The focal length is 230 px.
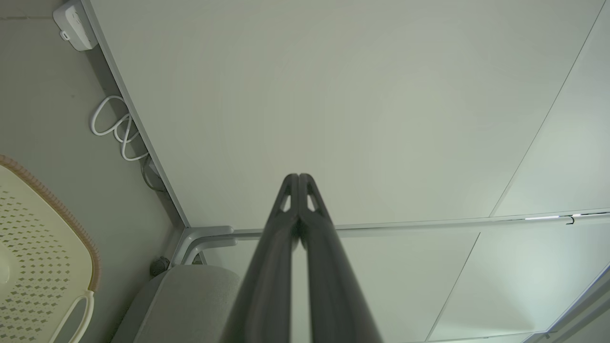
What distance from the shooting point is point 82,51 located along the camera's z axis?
546mm

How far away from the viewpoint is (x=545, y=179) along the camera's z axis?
77.6 centimetres

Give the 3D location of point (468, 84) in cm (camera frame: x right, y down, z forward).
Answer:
(43.6, -21.2, 60.3)

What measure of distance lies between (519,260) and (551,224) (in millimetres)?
240

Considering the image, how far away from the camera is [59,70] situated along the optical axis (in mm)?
488

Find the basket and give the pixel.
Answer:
(37, 237)

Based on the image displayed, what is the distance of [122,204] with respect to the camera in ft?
2.171

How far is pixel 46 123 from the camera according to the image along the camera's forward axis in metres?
0.458

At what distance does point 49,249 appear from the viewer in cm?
37.2

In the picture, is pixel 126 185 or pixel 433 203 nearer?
pixel 126 185

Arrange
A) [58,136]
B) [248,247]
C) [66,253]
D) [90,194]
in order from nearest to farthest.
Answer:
[66,253]
[58,136]
[90,194]
[248,247]

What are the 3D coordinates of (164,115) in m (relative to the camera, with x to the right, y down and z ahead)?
(-0.381, -0.134, 0.634)

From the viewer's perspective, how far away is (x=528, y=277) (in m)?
1.079

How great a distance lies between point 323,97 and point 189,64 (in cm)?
34.1

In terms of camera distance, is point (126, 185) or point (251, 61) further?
point (126, 185)

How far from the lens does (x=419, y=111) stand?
25.36 inches

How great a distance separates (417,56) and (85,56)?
823 mm

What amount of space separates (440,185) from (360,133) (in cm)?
36.5
